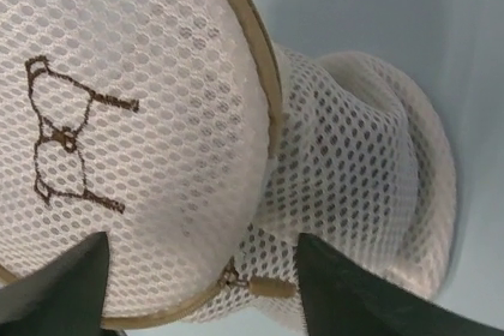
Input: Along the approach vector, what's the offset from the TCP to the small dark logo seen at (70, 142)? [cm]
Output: 3.4
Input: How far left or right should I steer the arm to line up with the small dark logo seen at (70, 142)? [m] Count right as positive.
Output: -0.046
